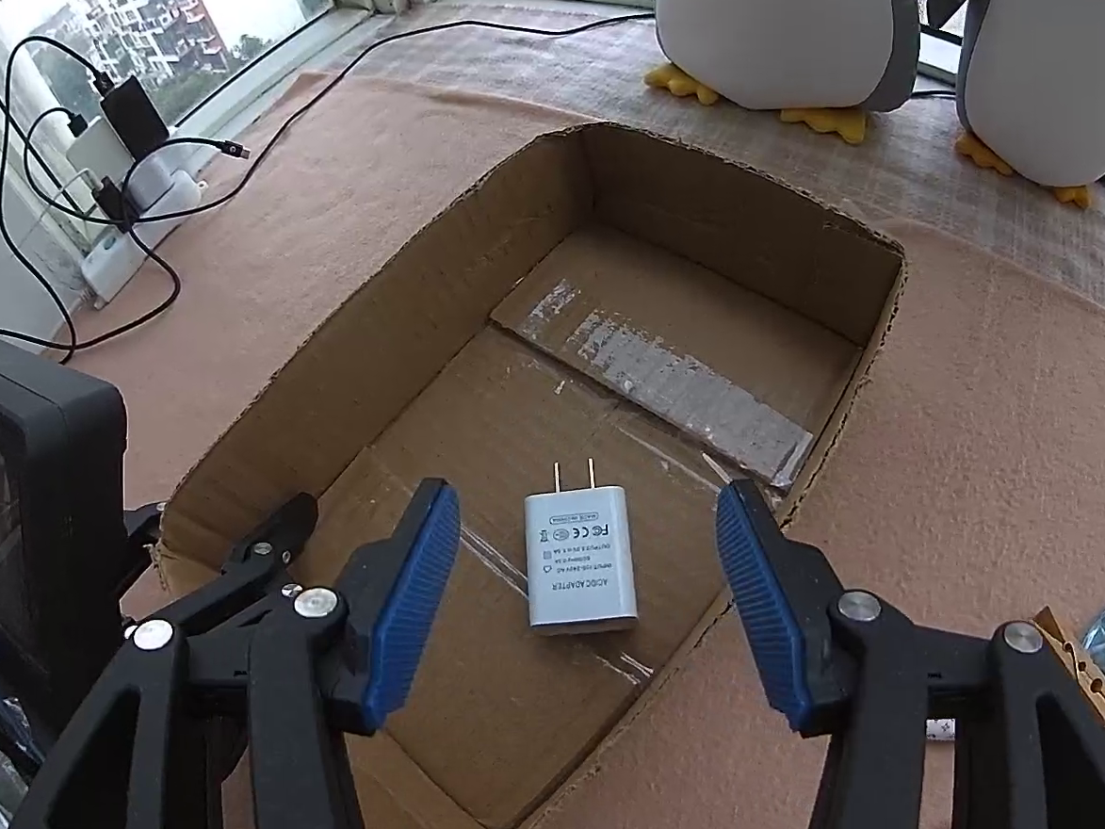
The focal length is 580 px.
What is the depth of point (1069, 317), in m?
0.23
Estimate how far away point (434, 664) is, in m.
0.19
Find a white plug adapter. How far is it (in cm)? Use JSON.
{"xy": [580, 577], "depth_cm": 17.7}
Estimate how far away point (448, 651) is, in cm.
19.0
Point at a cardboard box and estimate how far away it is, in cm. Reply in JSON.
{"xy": [632, 301], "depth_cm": 26.7}
